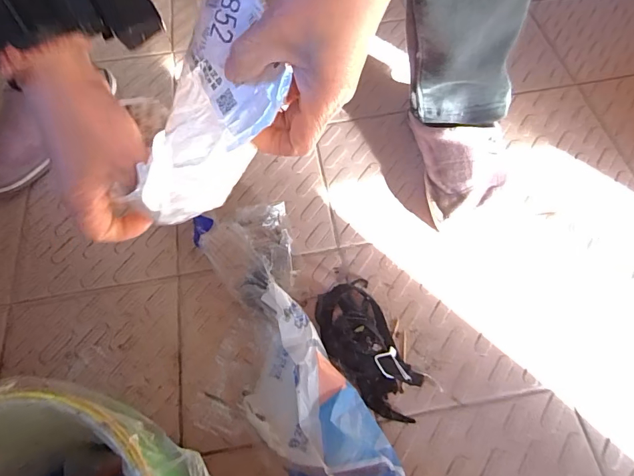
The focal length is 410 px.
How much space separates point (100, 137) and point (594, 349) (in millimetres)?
580

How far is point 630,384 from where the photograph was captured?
501 millimetres

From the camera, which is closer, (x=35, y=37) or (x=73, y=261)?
(x=35, y=37)

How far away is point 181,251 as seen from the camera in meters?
0.53

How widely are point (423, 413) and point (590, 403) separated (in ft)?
0.84

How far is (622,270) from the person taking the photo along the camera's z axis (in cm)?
49.4

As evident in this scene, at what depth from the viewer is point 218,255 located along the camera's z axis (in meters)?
0.51

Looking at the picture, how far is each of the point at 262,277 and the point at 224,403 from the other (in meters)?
0.14

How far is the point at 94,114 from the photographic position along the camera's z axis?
0.788 feet

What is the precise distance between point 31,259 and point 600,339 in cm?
71.6

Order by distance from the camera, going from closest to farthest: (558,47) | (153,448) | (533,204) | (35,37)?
(35,37), (153,448), (533,204), (558,47)

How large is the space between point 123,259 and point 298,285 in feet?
0.74

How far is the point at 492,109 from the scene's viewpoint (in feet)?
1.63

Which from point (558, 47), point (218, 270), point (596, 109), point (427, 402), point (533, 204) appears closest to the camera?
point (427, 402)

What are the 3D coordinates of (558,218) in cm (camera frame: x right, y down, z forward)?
(31.0, -2.5, 53.2)

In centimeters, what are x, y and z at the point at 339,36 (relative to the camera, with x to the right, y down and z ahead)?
(1.2, -10.7, 22.1)

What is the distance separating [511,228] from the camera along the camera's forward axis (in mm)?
553

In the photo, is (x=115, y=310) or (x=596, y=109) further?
(x=596, y=109)

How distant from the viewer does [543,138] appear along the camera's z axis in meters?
0.58

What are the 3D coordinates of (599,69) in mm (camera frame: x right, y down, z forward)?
(427, -255, 627)

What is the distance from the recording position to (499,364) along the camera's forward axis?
1.463ft

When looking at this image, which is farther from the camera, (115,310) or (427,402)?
(115,310)

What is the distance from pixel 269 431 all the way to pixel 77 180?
27.1 cm
